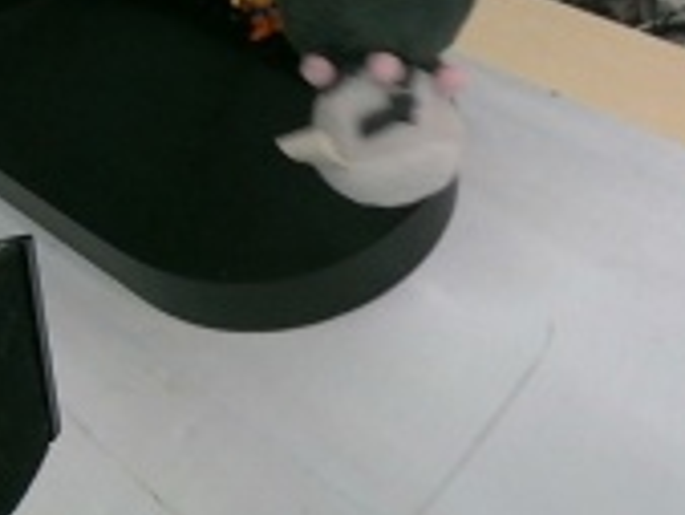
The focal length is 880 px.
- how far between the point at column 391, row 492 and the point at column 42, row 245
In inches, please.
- 7 inches.
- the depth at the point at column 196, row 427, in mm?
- 306 millimeters.
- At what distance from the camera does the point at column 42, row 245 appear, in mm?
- 370 millimeters.
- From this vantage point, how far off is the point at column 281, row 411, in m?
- 0.31 meters.
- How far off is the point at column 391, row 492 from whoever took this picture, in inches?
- 11 inches.
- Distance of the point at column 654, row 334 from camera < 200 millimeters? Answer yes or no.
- No.
